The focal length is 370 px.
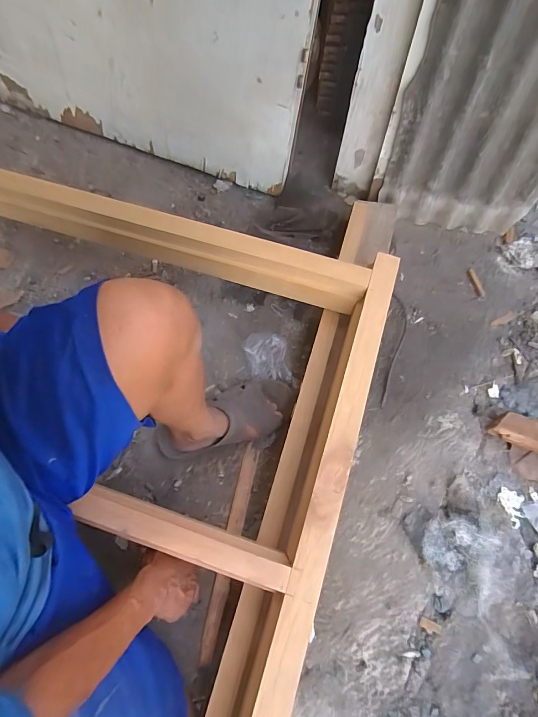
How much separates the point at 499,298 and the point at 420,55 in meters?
0.547

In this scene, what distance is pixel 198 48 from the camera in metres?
0.778

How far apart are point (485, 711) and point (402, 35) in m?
1.226

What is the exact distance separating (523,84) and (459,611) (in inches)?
39.65

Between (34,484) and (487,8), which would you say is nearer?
(34,484)

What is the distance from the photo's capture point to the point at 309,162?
3.452 ft

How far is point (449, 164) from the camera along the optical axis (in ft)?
2.796

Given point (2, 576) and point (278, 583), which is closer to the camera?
point (2, 576)

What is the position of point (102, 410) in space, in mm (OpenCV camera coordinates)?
(-161, 50, 359)

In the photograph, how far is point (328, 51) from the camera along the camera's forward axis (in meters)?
0.942

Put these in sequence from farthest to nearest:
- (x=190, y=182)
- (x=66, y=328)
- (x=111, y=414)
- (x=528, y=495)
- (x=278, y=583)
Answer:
(x=190, y=182) > (x=528, y=495) > (x=278, y=583) > (x=111, y=414) > (x=66, y=328)

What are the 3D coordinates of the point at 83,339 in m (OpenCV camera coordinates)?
(-0.163, -0.017, 0.327)

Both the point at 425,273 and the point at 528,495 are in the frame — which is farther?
the point at 425,273

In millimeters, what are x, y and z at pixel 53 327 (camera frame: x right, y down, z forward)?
(-195, -28, 337)

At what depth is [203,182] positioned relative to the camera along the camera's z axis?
102.0cm

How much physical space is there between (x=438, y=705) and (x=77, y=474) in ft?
2.257

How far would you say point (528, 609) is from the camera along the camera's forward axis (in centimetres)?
66.4

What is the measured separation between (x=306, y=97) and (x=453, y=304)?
0.725 m

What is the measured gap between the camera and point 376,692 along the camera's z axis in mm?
612

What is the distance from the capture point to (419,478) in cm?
72.8

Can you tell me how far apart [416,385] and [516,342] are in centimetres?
27.4

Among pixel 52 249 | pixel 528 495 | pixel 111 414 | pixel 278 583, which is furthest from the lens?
pixel 52 249

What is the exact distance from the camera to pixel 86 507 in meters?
0.534
